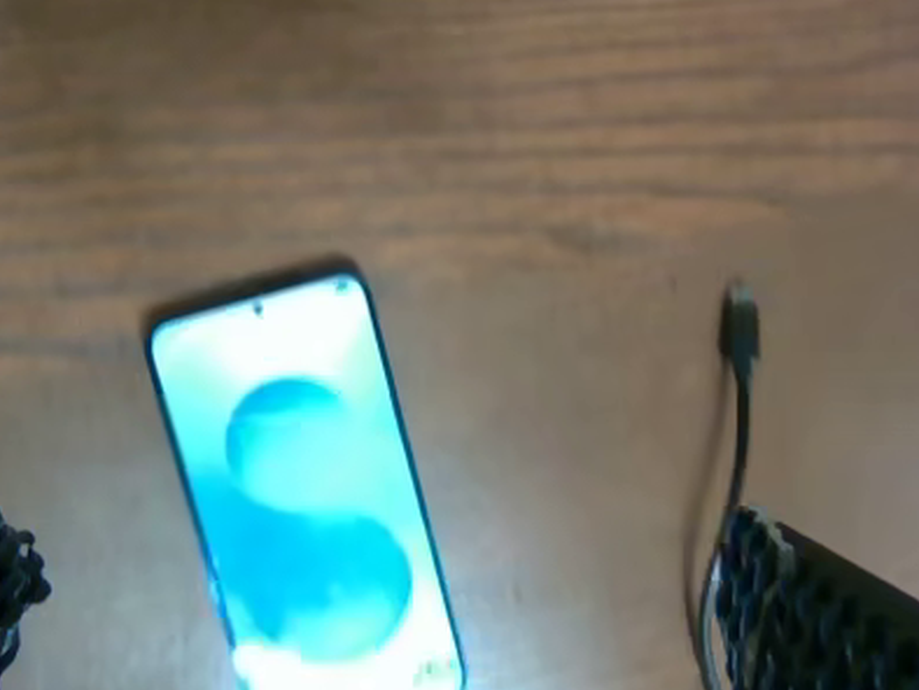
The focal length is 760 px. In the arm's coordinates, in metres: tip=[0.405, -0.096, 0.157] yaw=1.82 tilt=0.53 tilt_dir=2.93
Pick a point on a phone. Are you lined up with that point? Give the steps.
Phone: at (264, 350)
Where the gripper would land: (256, 402)
Error right in the image: about 0.002 m
Error up in the image: about 0.016 m
Image right, in the arm's axes = (cos(yaw), sin(yaw)) = (cos(1.82), sin(1.82)) = (-0.247, 0.969)
Image up, in the arm's axes = (-sin(yaw), cos(yaw)) = (-0.969, -0.247)
Move = error right * image right + error up * image up = 0.002 * (-0.247, 0.969) + 0.016 * (-0.969, -0.247) = (-0.016, -0.002) m
Target = tip + move = (0.405, -0.096) + (-0.016, -0.002) = (0.389, -0.098) m
Length of the move = sqrt((-0.016)^2 + (-0.002)^2) = 0.016 m
Lined up (within 0.02 m)? 0.016 < 0.02, so yes
